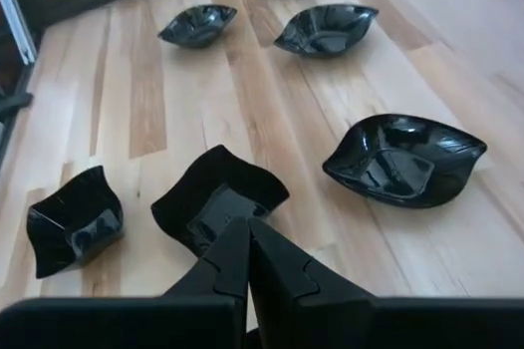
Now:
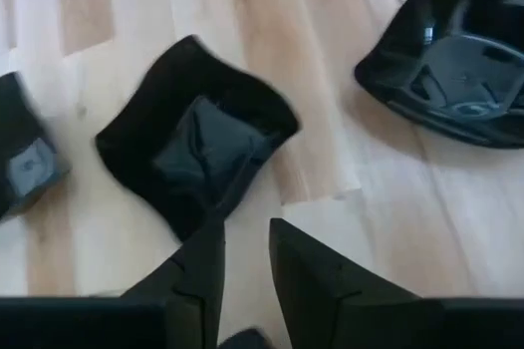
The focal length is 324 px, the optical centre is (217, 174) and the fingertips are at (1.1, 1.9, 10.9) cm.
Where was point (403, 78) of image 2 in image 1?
[356, 172]
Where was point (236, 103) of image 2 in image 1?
[248, 186]
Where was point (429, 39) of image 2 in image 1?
[366, 149]
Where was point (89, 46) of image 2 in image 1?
[146, 153]
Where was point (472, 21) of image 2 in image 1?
[391, 141]
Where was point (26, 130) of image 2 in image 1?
[99, 204]
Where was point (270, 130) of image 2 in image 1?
[270, 202]
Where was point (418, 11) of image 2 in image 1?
[359, 134]
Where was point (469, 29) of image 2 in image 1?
[390, 144]
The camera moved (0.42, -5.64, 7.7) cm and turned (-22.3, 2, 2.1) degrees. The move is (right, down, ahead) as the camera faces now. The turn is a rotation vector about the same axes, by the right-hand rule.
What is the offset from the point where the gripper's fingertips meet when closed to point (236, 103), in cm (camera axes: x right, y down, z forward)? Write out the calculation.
In image 1: (248, 186)
Lens distortion: small
Corrected for the turn = (248, 186) rotated by (22.3, -2, -2.1) degrees = (236, 54)
Disparity in y = 54 - 103 = -49 px
Pixels from centre = 54 - 174 = -120 px
Depth = (focal length · move down - pixels from centre · move ahead) / disparity = (324 · (-5.64) - (-120) · 7.7) / (-49) = (-1827.36 - (-924)) / (-49) = -903.36 / (-49) = 18.4 cm
Right of the camera = (x - centre x) · depth / focal length = (236 - 217) · 18.4 / 324 = 1.1 cm
Down from the camera = (y - centre y) · depth / focal length = (103 - 174) · 18.4 / 324 = -4.0 cm
Offset = (right, down, depth) - fingertips = (1.1, -4.0, 18.4) - (1.1, 1.9, 10.9) = (0.0, -5.9, 7.5) cm
Between the fingers? no
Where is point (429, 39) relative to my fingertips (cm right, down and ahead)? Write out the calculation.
In image 1: (366, 149)
Lens distortion: small
Corrected for the turn = (366, 149) rotated by (22.3, -2, -2.1) degrees = (365, 6)
Disparity in x = 365 - 429 = -64 px
Pixels from centre = 365 - 217 = 148 px
Depth = (focal length · move right - pixels from centre · move ahead) / disparity = (324 · 0.42 - 148 · 7.7) / (-64) = (136.08 - 1139.6) / (-64) = -1003.52 / (-64) = 15.7 cm
Right of the camera ≈ 10.5 cm
Down from the camera ≈ -6.6 cm
Offset = (right, down, depth) - fingertips = (10.5, -6.6, 15.7) - (1.1, 1.9, 10.9) = (9.4, -8.5, 4.8) cm
Between the fingers? no
